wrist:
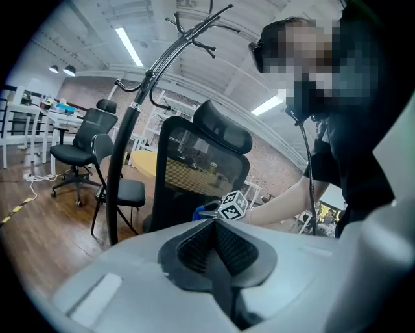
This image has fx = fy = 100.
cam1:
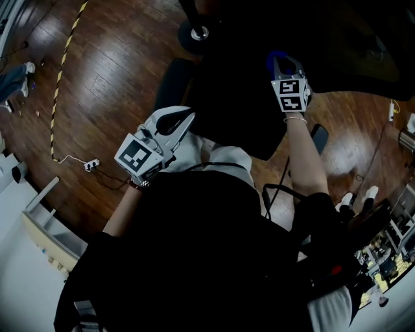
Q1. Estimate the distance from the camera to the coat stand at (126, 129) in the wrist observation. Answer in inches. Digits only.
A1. 10.2

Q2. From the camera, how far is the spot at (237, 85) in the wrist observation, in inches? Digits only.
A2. 78.9

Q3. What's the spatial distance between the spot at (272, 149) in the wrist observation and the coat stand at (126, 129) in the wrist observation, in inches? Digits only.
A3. 160.1

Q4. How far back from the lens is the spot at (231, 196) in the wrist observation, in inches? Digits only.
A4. 13.2

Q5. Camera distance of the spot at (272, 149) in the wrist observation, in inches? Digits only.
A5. 130.3

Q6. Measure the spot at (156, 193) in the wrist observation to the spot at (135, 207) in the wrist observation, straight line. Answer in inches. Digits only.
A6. 45.8

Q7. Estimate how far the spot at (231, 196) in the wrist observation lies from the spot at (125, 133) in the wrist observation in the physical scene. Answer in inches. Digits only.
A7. 16.7

